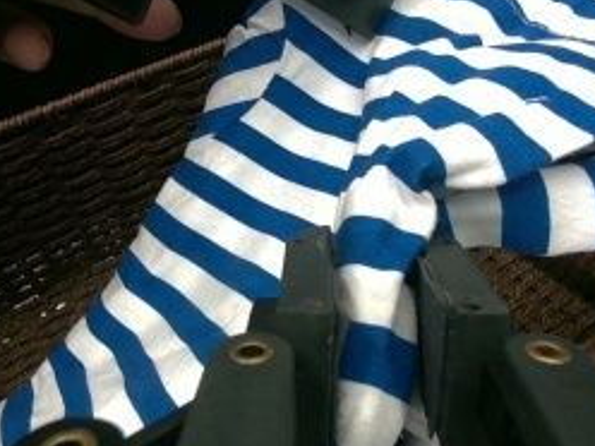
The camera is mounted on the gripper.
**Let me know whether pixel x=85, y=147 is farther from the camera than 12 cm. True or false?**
True

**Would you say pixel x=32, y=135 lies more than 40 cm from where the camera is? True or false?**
False

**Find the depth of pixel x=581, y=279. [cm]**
Around 30.2 cm

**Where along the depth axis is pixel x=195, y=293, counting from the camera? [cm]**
Around 15.9 cm

